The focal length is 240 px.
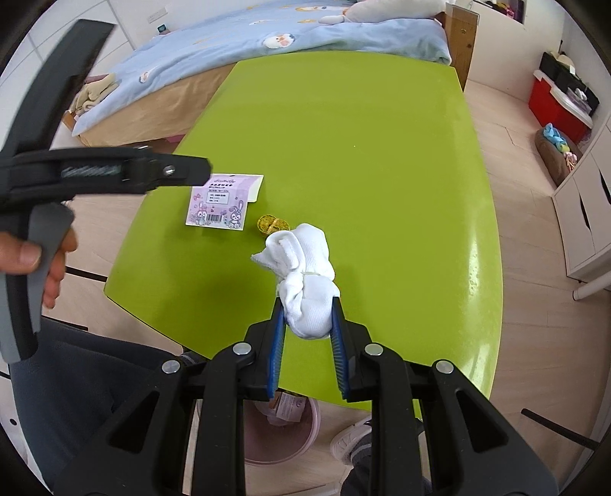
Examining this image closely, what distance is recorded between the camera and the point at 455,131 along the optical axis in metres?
0.240

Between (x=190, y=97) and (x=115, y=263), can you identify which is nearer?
(x=115, y=263)

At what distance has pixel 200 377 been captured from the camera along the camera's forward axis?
0.213ft

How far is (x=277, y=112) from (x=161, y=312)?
0.971 ft

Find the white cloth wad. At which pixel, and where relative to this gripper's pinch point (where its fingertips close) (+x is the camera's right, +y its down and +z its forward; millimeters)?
(305, 282), offset (-1, -18, -9)

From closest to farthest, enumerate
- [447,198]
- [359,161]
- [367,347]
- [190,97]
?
[367,347] < [447,198] < [359,161] < [190,97]

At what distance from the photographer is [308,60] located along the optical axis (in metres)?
0.368

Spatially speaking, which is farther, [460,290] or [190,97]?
[190,97]

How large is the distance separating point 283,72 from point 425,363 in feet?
1.609

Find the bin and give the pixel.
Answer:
(305,431)

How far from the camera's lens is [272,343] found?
8.2cm

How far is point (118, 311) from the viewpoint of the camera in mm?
668

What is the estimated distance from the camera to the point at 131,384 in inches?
8.26

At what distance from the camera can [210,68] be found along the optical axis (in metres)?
0.477

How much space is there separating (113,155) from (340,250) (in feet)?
0.576

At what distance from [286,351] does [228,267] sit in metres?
0.092

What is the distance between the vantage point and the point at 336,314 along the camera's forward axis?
0.102 meters

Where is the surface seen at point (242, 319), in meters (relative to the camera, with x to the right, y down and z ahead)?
(-0.053, 0.060, 0.187)

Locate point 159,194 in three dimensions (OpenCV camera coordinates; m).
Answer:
(-0.200, -0.072, 0.271)
